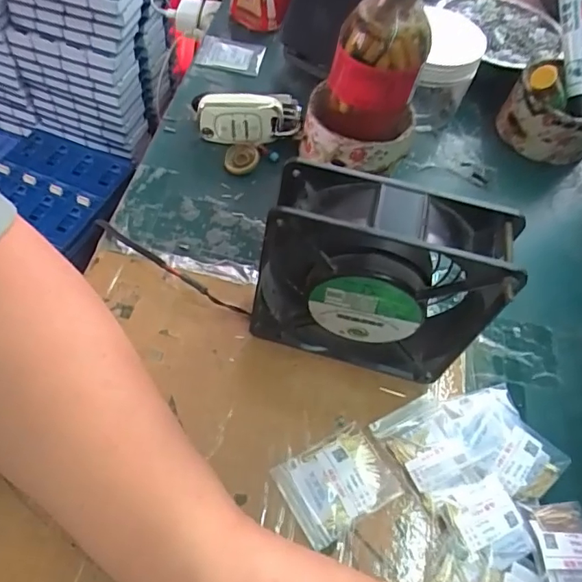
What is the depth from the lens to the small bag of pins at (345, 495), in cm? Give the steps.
Opposite edges: (291, 513), (379, 455)
Physical size parallel to the image plane ≈ 5.8 cm
Size in the image = √((379 - 291)² + (513 - 455)²) = 105 px
Focal length ≈ 510 px
Depth = focal length × physical size / size in the image = 510 × 5.8 / 105 = 28.2 cm
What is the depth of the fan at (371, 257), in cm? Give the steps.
Opposite edges: (266, 219), (525, 284)
Physical size parallel to the image plane ≈ 14.9 cm
Size in the image = √((525 - 266)² + (284 - 219)²) = 267 px
Depth = focal length × physical size / size in the image = 510 × 14.9 / 267 = 28.5 cm
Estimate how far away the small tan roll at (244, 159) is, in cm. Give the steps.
Opposite edges: (224, 159), (259, 159)
Physical size parallel to the image plane ≈ 2.9 cm
Size in the image = 259 - 224 = 35 px
Depth = focal length × physical size / size in the image = 510 × 2.9 / 35 = 42.3 cm
